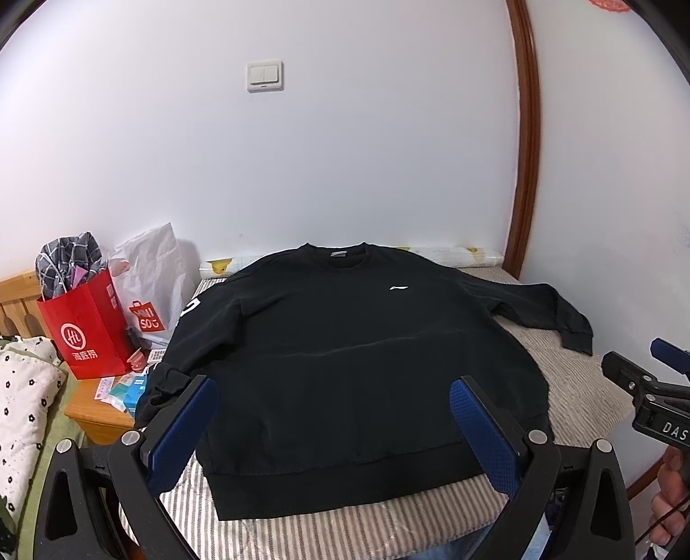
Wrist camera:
Query: Out of the small white logo seen at x=399, y=288 and the black sweatshirt seen at x=339, y=359, which one is the farther away?
Result: The small white logo.
Query: Along the viewing direction, how far away is the white plastic bag seen at x=154, y=278? A rough figure will do.
Result: Around 56 centimetres.
Query: In three-dimensional space, how far apart are the surface at x=454, y=438 and the small white logo seen at x=399, y=288? A rough figure will do.
Result: Around 39 centimetres.
Query: Along the viewing direction, how far away is the light switch seen at x=265, y=75? A rough figure will do.
Result: Around 52 centimetres.
Query: Check which of the striped table cover seen at x=339, y=530 and the surface at x=454, y=438 is farther from the camera.
Result: The surface at x=454, y=438.
Query: From the camera, how far is the surface at x=338, y=159? A rough figure will do.
Result: Around 66 centimetres.
Query: Under 10 centimetres from the camera, the surface at x=276, y=490?
Result: No.
